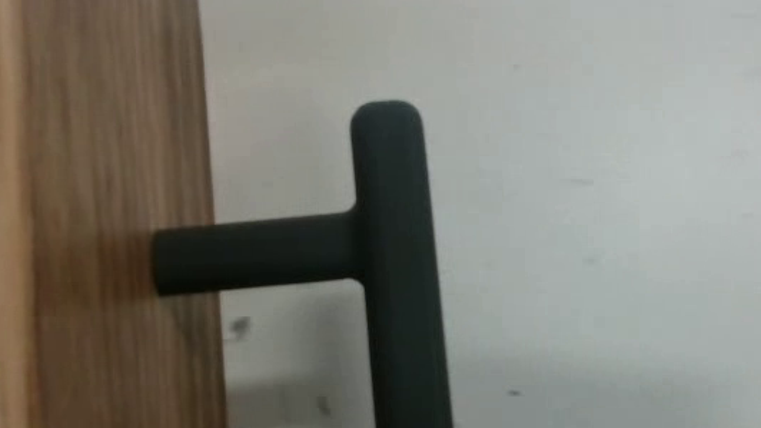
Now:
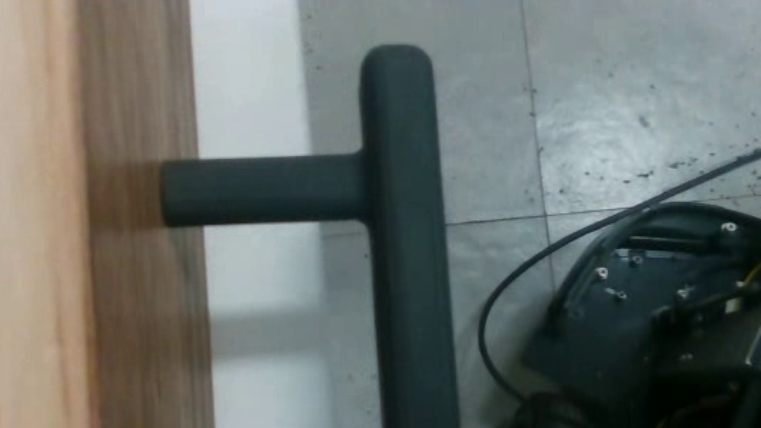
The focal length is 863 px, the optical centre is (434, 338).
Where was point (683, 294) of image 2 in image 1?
out of view
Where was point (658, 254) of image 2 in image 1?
out of view
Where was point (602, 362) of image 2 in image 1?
out of view
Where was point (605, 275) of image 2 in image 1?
out of view
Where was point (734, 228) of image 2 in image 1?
out of view
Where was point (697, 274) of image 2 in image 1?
out of view
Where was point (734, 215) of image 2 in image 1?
out of view
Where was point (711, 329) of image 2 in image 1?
out of view
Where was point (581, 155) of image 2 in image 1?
out of view
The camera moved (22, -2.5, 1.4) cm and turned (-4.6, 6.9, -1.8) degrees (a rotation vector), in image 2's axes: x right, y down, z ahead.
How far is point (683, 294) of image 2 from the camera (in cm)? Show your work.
Match in image 1: out of view, so can't triangulate
Depth by eye ≈ 70.2 cm
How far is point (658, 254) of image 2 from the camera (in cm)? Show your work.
Match in image 1: out of view, so can't triangulate
Depth by eye ≈ 69.8 cm
